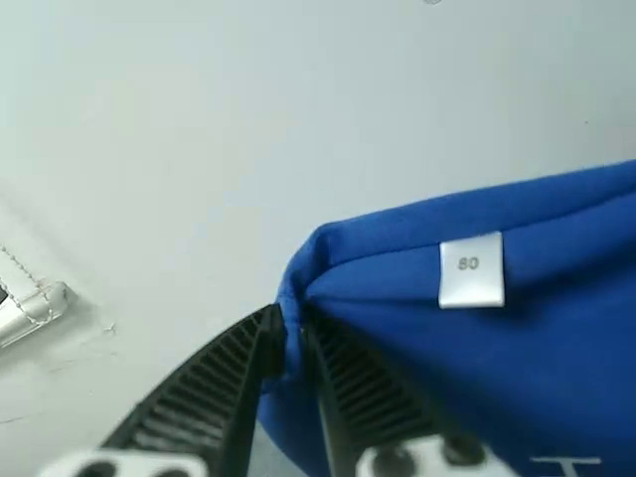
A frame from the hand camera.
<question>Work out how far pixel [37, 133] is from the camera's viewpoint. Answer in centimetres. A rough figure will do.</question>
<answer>Around 50 centimetres</answer>
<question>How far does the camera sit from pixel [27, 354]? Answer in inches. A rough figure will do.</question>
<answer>Around 23 inches</answer>
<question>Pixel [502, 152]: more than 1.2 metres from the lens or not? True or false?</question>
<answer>False</answer>
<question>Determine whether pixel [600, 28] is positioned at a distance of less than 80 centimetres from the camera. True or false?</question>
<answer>True</answer>
